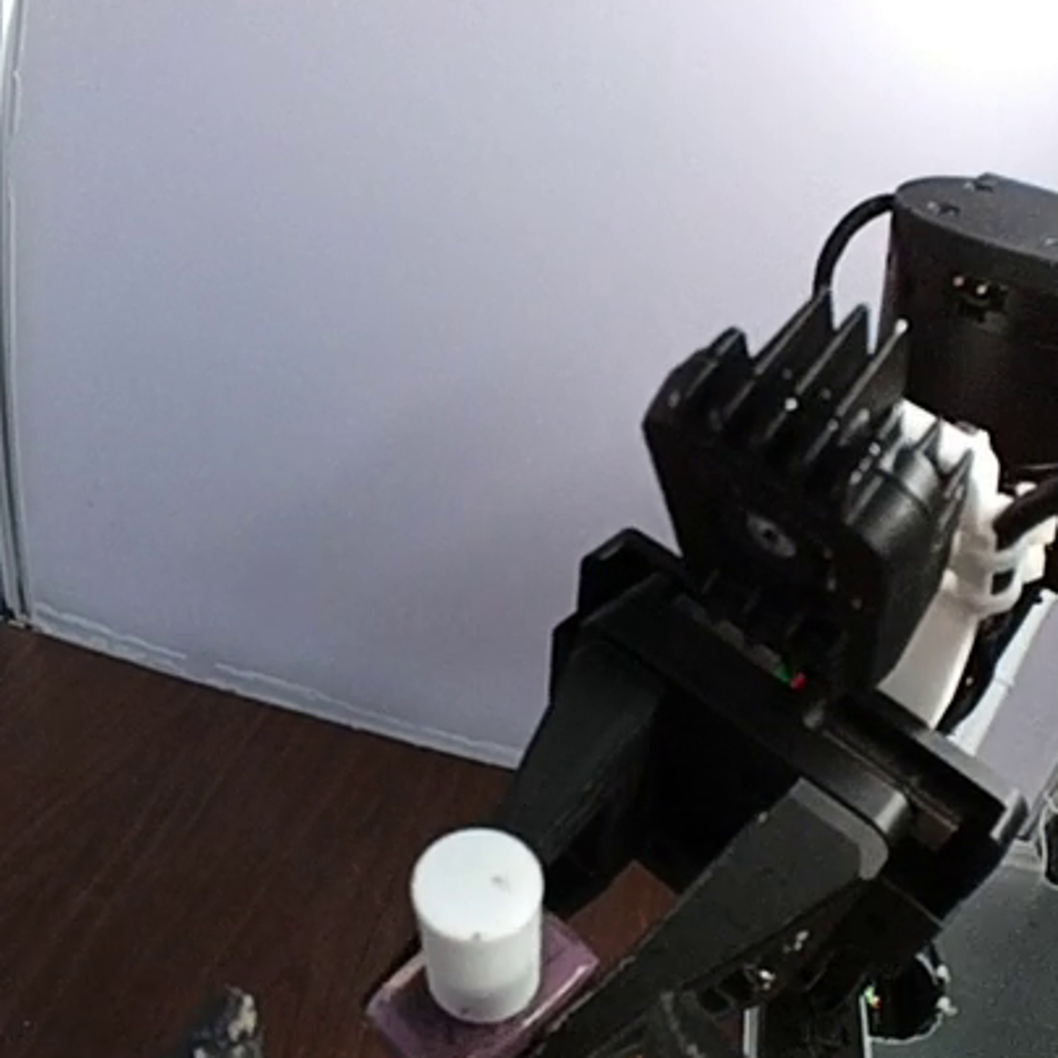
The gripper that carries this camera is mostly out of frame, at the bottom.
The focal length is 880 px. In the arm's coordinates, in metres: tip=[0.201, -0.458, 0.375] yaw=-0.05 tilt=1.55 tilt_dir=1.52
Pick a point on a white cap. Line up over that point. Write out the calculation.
White cap: at (477, 881)
Going straight down, the gripper lands: below the picture
Gap right in the picture ≈ 0.001 m
Gap up in the picture ≈ 0.016 m
Picture right, in the arm's axes = (cos(yaw), sin(yaw)) = (cos(-0.05), sin(-0.05)) = (0.999, -0.050)
Picture up, in the arm's axes = (-sin(yaw), cos(yaw)) = (0.050, 0.999)
Move = gap right × picture right + gap up × picture up = 0.001 × (0.999, -0.050) + 0.016 × (0.050, 0.999) = (0.002, 0.016) m
Target = tip + move = (0.201, -0.458) + (0.002, 0.016) = (0.203, -0.442) m
Distance to move = √(0.002² + 0.016²) = 0.016 m
Lined up to begin with (within 0.02 m)? 0.016 < 0.02, so yes
